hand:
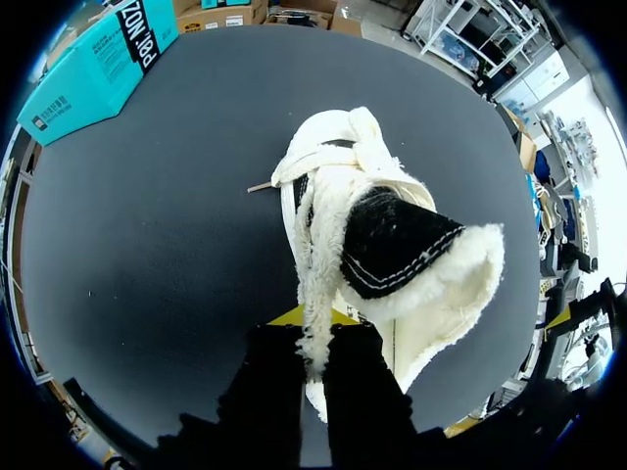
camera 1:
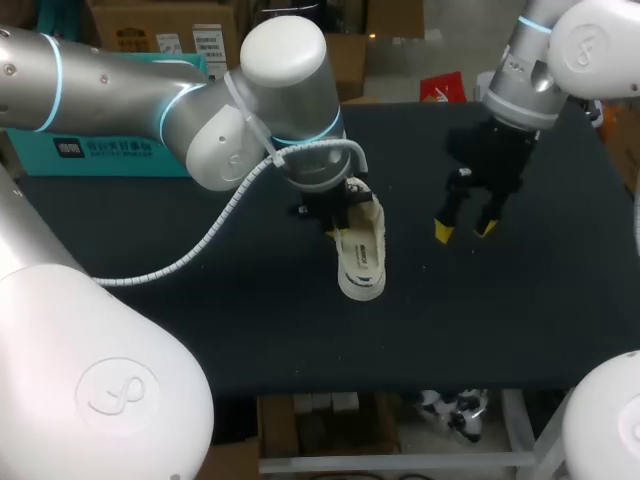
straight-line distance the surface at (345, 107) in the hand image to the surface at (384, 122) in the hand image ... 0.050 meters
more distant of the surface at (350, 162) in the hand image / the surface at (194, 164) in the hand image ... the surface at (194, 164) in the hand image
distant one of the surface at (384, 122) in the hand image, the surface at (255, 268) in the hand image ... the surface at (384, 122) in the hand image
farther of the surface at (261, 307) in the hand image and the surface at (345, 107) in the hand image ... the surface at (345, 107) in the hand image
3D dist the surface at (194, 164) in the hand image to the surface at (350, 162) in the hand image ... 0.146 meters
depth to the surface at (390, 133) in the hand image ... 0.210 meters
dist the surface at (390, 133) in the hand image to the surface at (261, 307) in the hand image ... 0.224 meters
